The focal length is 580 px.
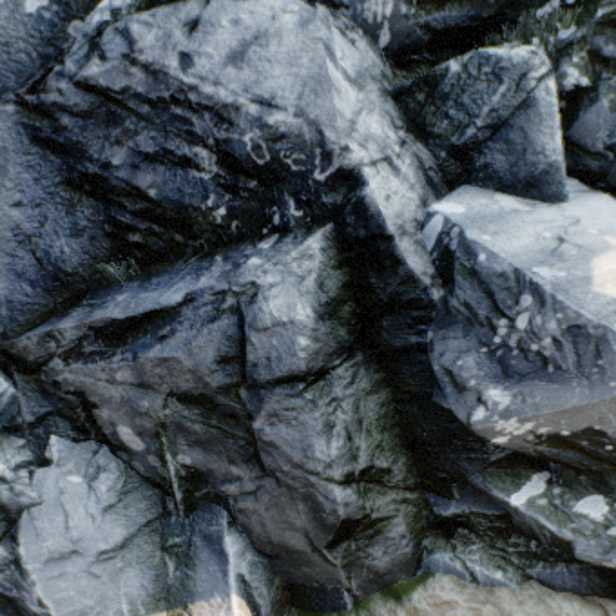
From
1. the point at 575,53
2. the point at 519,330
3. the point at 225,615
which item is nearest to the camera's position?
the point at 519,330

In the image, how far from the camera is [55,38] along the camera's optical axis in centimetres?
747

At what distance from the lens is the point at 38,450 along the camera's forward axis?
24.7 ft

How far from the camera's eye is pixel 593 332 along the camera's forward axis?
19.2 ft

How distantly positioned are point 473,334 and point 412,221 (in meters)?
1.42

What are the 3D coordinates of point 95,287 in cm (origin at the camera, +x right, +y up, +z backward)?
(-277, 21, -757)

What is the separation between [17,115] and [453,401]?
6268mm

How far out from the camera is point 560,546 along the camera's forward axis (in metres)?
7.24

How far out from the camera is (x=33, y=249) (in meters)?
7.47

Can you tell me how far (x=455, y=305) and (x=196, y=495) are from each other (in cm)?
404

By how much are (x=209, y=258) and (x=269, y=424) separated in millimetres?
2114

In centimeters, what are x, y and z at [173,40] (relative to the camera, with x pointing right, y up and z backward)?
(-147, 278, -675)

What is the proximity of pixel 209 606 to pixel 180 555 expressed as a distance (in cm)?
77

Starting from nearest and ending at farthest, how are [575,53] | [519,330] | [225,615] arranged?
1. [519,330]
2. [225,615]
3. [575,53]

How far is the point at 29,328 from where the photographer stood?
741 centimetres

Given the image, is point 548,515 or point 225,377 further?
point 548,515

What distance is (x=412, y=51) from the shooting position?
297 inches

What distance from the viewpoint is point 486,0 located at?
24.6 feet

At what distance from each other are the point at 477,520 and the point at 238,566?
3244 millimetres

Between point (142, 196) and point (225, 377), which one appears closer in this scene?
point (225, 377)

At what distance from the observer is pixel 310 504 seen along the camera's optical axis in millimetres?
6659

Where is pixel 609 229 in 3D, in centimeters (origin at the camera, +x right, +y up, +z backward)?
(335, 80, -683)
